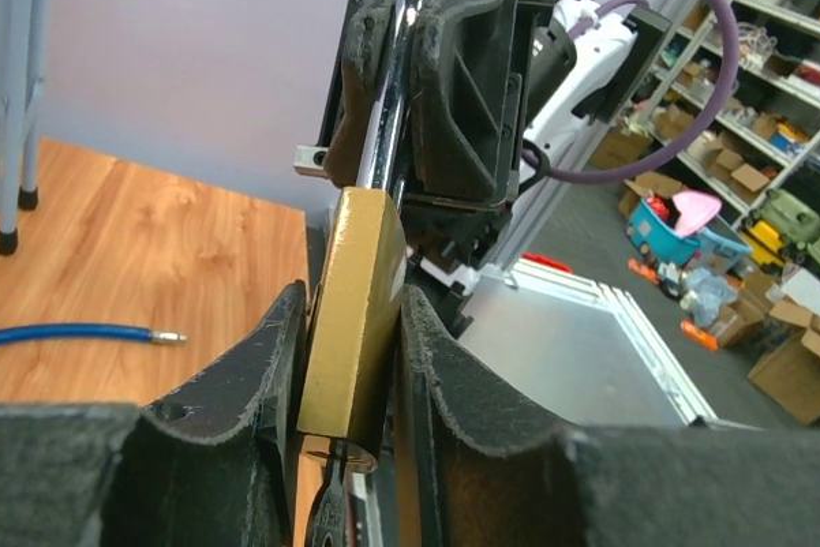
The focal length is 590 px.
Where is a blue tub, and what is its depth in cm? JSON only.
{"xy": [656, 239], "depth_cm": 365.2}
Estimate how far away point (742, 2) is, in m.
4.398
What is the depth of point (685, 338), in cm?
299.4
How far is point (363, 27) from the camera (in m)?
0.149
